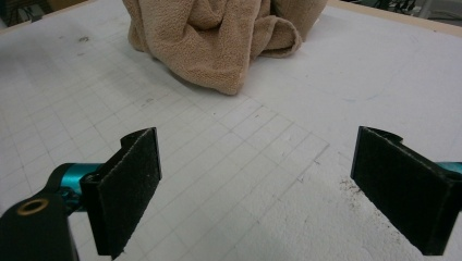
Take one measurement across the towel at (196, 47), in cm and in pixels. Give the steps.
Real span ≈ 23.2 cm
Endpoints: (134, 47), (299, 47)
Apparent span = 299 − 134 = 165 px
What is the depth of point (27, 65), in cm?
35.9
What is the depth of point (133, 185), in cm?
7.8
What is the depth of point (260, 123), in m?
0.235
